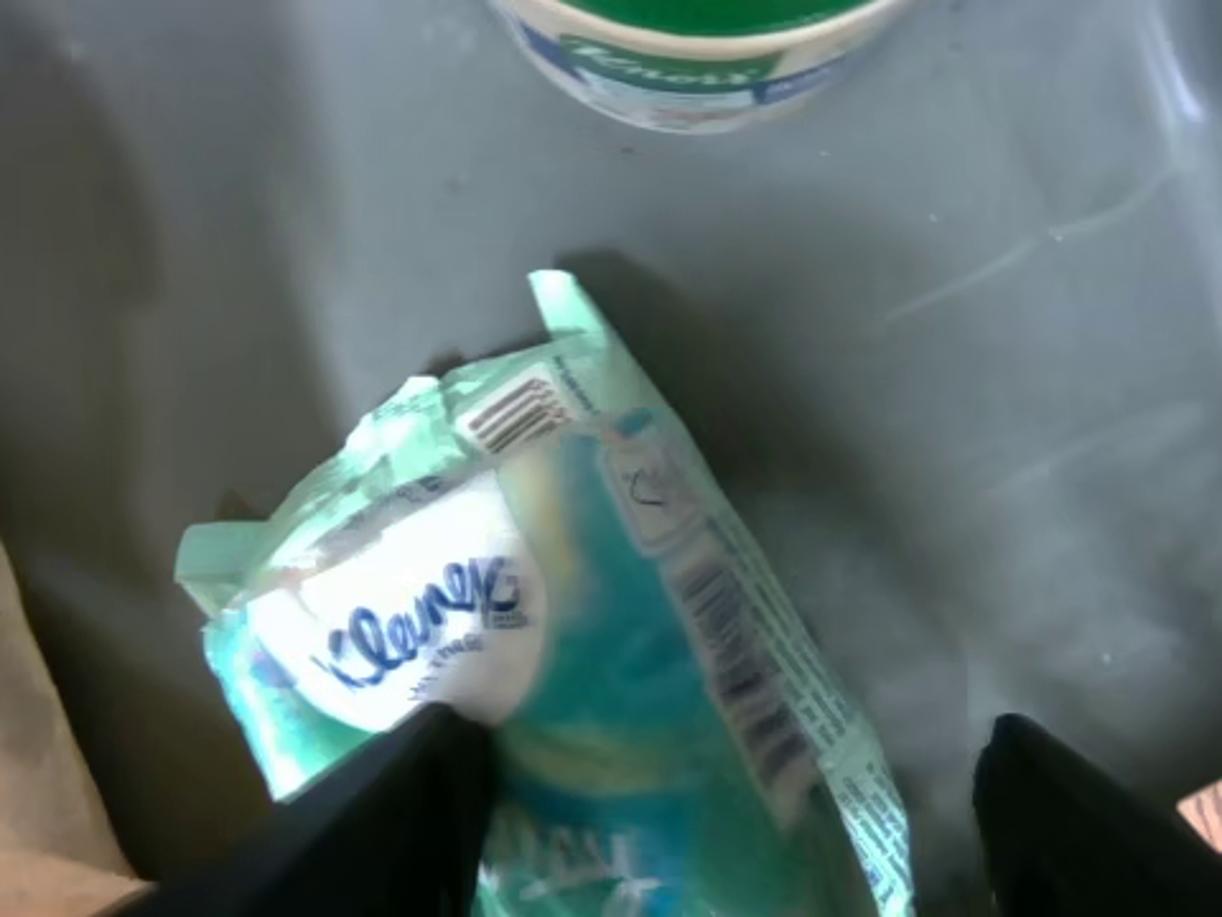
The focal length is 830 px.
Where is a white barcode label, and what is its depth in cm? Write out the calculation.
Position in the image: (523, 411)
Endpoints: (471, 437), (558, 390)
Span in the image = sqrt((558 - 471)**2 + (437 - 390)**2) = 99 px
True span ~ 1.3 cm
Distance from the camera = focal length * true span / span in the image = 830 * 1.3 / 99 = 10.9 cm
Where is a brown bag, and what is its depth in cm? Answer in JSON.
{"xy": [14, 849], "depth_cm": 12.9}
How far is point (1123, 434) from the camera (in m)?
0.148
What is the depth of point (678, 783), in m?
0.085
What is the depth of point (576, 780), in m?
0.086
